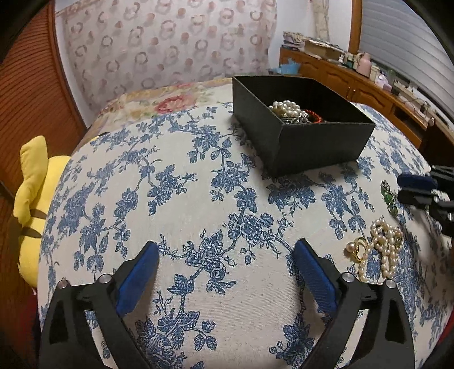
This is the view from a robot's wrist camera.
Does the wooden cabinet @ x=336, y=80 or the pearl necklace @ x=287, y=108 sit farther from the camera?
the wooden cabinet
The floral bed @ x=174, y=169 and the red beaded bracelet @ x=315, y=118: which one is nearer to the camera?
the floral bed
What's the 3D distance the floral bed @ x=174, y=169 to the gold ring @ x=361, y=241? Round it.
19 cm
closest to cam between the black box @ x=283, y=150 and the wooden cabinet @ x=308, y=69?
the black box
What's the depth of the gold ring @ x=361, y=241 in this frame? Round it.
11 cm
